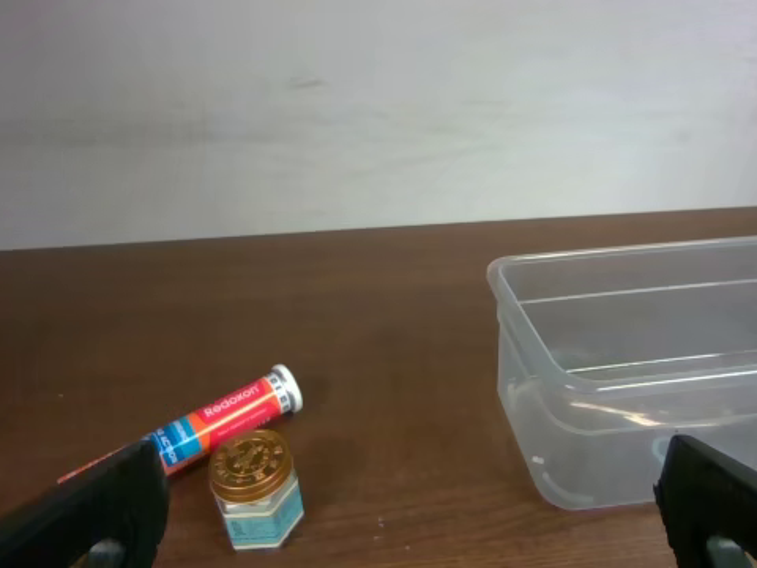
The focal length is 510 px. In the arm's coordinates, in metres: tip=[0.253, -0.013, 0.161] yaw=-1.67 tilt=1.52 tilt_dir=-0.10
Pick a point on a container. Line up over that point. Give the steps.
Container: pixel (737, 341)
Spot straight below the gripper: below the picture
Offset right in the picture ≈ 0.241 m
Offset up in the picture ≈ 0.251 m
Picture right, in the arm's axes = (cos(yaw), sin(yaw)) = (cos(-1.67), sin(-1.67)) = (-0.099, -0.995)
Picture up, in the arm's axes = (-sin(yaw), cos(yaw)) = (0.995, -0.099)
Move = offset right × picture right + offset up × picture up = 0.241 × (-0.099, -0.995) + 0.251 × (0.995, -0.099) = (0.226, -0.265) m
Target = tip + move = (0.253, -0.013) + (0.226, -0.265) = (0.479, -0.278) m
Distance to move = √(0.226² + (-0.265)²) = 0.348 m
Lined up already (within 0.02 m)? 0.348 ≥ 0.02, so no
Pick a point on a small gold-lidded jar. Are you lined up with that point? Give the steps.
Small gold-lidded jar: pixel (253, 480)
Spot straight below the gripper: below the picture
Offset right in the picture ≈ -0.079 m
Offset up in the picture ≈ 0.100 m
Picture right, in the arm's axes = (cos(yaw), sin(yaw)) = (cos(-1.67), sin(-1.67)) = (-0.099, -0.995)
Picture up, in the arm's axes = (-sin(yaw), cos(yaw)) = (0.995, -0.099)
Move = offset right × picture right + offset up × picture up = -0.079 × (-0.099, -0.995) + 0.100 × (0.995, -0.099) = (0.107, 0.069) m
Target = tip + move = (0.253, -0.013) + (0.107, 0.069) = (0.360, 0.056) m
Distance to move = √(0.107² + 0.069²) = 0.127 m
Lined up (within 0.02 m)? 0.127 ≥ 0.02, so no
